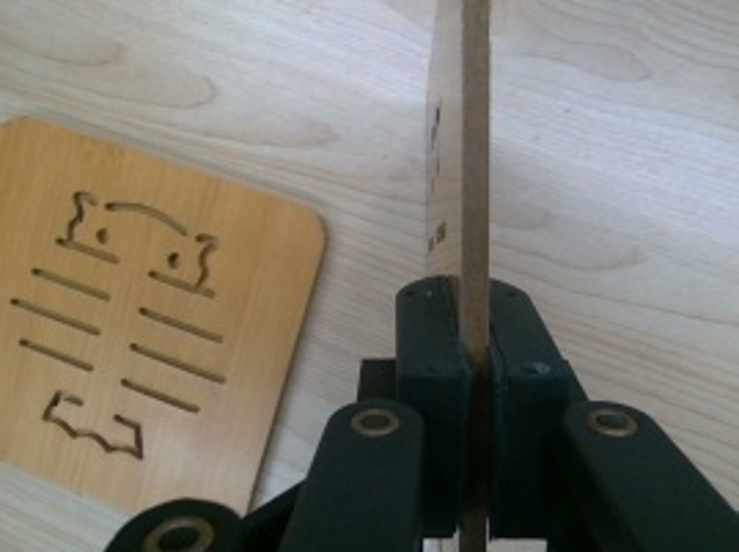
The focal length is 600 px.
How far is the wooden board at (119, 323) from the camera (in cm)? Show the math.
Real span ≈ 13.7 cm
Endpoints: (71, 486), (167, 162)
Apparent span = √((167 - 71)² + (486 - 162)²) = 338 px
Distance from the camera = focal length × real span / apparent span = 600 × 13.7 / 338 = 24.3 cm
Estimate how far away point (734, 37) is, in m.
0.20
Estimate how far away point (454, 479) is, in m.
0.08
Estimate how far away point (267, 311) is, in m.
0.22
